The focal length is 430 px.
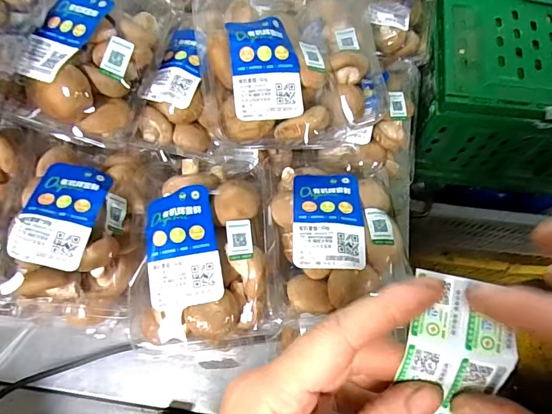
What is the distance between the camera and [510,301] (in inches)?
5.72

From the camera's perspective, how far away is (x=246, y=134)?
38.0cm

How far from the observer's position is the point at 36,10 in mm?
377

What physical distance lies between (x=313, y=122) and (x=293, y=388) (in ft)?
0.92

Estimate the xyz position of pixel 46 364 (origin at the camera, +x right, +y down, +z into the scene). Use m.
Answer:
(-0.246, 0.169, 0.454)

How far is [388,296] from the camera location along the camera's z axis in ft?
0.51

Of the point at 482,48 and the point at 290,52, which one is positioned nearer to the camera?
the point at 290,52

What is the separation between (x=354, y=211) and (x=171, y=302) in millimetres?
172

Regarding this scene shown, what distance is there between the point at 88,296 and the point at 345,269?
239 mm

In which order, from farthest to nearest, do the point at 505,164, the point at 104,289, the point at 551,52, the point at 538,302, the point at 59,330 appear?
the point at 505,164 → the point at 551,52 → the point at 59,330 → the point at 104,289 → the point at 538,302

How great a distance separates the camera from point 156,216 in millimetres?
360

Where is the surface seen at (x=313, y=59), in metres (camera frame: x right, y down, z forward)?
(0.035, -0.136, 0.394)

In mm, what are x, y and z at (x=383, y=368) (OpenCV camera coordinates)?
(42, 64, 169)

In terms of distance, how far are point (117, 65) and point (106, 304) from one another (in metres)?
0.22

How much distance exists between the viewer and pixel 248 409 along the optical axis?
147 mm

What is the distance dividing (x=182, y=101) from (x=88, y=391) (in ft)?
1.02

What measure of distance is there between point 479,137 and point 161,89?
1.542 ft

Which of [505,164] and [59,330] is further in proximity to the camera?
[505,164]

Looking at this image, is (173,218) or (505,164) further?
(505,164)

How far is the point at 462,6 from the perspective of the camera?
0.61m

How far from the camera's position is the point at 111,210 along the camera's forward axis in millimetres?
372

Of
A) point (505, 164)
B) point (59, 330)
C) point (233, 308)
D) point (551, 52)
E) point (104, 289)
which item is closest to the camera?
point (233, 308)

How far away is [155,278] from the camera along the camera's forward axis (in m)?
0.35
